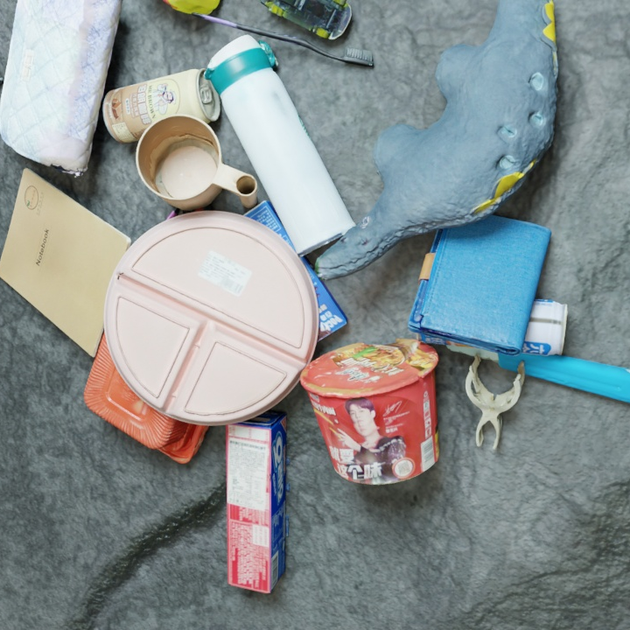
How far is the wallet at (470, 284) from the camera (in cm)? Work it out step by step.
Edge pixels: (495, 216), (463, 344)
Physical size ≈ 12.4 cm
Apparent size = √((495 - 463)² + (344 - 216)²) = 132 px
Focal length ≈ 800 px
Distance = focal length · physical size / apparent size = 800 · 12.4 / 132 = 75.2 cm
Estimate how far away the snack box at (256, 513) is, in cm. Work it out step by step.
Edge pixels: (261, 414), (261, 592)
Physical size ≈ 20.6 cm
Apparent size = 592 - 414 = 178 px
Distance = focal length · physical size / apparent size = 800 · 20.6 / 178 = 92.6 cm
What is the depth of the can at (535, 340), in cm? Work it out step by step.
Edge pixels: (416, 332), (562, 347)
Physical size ≈ 14.3 cm
Apparent size = √((562 - 416)² + (347 - 332)²) = 147 px
Distance = focal length · physical size / apparent size = 800 · 14.3 / 147 = 77.8 cm
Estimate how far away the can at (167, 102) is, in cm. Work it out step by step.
Edge pixels: (103, 120), (216, 91)
Physical size ≈ 12.5 cm
Apparent size = √((216 - 103)² + (120 - 91)²) = 117 px
Distance = focal length · physical size / apparent size = 800 · 12.5 / 117 = 85.5 cm
